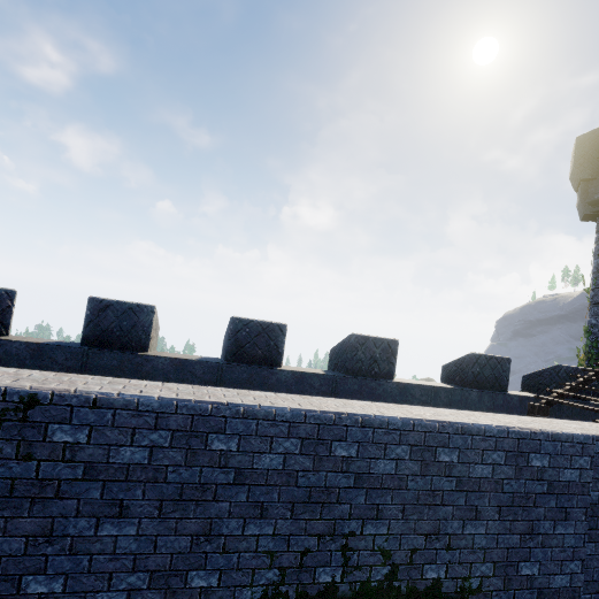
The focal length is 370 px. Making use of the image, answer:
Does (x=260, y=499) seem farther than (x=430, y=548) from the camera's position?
No

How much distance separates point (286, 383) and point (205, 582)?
4620mm

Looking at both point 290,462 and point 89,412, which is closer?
point 89,412

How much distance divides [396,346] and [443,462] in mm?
4793

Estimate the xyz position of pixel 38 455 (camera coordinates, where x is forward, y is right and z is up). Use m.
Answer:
(3.66, -2.64, -1.60)

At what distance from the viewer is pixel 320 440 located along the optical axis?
4.41 meters

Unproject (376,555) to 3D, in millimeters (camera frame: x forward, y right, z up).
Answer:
(4509, 965, -3235)

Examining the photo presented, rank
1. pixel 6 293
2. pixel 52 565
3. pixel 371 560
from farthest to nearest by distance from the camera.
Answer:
pixel 6 293, pixel 371 560, pixel 52 565

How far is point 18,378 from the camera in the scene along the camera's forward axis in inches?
156

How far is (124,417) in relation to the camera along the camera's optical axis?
3879 millimetres

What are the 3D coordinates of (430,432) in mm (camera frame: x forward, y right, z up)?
(4794, 1725, -1778)

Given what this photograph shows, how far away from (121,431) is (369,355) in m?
6.54

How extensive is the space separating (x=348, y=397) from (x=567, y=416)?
6.72 meters

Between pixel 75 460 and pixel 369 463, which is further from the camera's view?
pixel 369 463

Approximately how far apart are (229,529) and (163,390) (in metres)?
1.76

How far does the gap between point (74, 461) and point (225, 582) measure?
2.15 metres

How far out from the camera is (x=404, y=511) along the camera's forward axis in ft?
15.2

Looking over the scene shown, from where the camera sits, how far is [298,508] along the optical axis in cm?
430

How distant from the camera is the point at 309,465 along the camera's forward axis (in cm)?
436

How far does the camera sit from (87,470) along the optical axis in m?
3.76

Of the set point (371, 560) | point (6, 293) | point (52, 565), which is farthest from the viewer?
point (6, 293)

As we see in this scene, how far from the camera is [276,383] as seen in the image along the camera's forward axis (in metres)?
8.33

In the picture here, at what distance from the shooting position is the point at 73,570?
367 centimetres
